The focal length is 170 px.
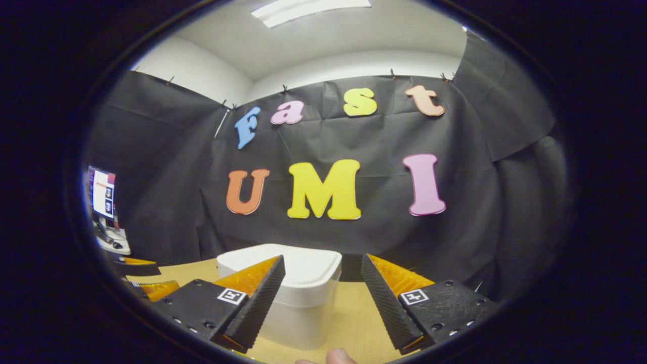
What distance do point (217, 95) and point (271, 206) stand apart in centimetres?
165.4

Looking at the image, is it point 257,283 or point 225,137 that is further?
point 225,137

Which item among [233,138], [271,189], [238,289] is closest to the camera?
[238,289]

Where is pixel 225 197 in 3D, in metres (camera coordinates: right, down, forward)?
(-0.654, 0.068, 0.905)

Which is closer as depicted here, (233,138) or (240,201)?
(240,201)

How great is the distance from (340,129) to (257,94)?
154.7cm

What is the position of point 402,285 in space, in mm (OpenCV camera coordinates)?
(53, 77, 83)

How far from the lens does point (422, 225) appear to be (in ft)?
1.863

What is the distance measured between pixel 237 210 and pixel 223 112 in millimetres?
1120

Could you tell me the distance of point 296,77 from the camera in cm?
145.5

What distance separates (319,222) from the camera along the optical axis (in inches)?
28.75

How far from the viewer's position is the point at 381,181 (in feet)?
2.223

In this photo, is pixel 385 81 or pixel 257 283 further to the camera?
pixel 385 81

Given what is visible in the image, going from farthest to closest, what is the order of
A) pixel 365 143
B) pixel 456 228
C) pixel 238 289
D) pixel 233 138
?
pixel 233 138, pixel 365 143, pixel 456 228, pixel 238 289

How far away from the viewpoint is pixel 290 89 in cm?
104.1

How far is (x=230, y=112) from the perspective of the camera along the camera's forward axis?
117.8 centimetres

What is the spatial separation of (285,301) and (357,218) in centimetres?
53.5

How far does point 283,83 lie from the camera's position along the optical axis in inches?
58.83

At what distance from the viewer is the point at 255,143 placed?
0.949 metres

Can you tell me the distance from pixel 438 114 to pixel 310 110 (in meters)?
0.764

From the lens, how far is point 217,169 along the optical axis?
0.974 metres

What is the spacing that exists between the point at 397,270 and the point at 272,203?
0.779 m

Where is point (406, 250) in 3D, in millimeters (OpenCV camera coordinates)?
(341, 299, 574)
